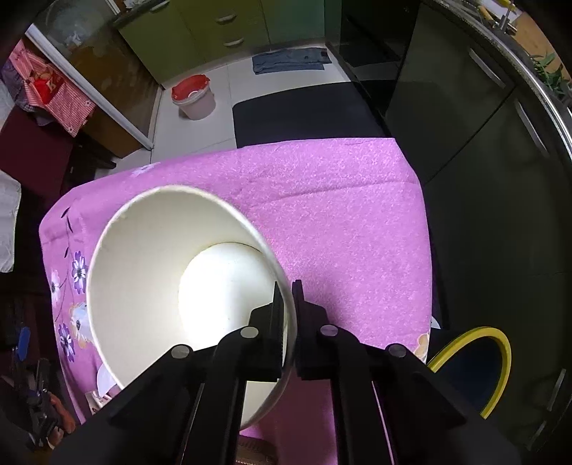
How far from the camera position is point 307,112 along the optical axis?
3.408 feet

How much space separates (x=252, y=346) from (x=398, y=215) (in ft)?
0.516

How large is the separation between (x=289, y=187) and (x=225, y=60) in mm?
1602

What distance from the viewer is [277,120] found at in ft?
3.454

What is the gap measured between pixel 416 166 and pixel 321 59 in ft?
3.364

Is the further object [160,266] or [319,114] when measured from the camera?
[319,114]

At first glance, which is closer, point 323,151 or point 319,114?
point 323,151

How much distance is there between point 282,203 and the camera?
7.12 inches

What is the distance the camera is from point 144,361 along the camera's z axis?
11.5 centimetres

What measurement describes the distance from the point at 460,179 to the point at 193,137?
1304 millimetres

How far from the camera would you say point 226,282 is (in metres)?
0.166

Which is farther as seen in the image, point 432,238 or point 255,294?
point 432,238

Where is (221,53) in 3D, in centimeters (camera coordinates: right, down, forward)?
(-43.0, -124.9, 108.2)

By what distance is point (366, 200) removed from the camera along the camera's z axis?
0.172m

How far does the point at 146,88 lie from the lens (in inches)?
40.74

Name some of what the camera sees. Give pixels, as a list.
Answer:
- yellow-rimmed bin [497, 361]

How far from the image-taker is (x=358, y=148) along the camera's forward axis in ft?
0.567

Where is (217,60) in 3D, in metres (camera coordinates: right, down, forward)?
(-0.463, -1.233, 1.136)
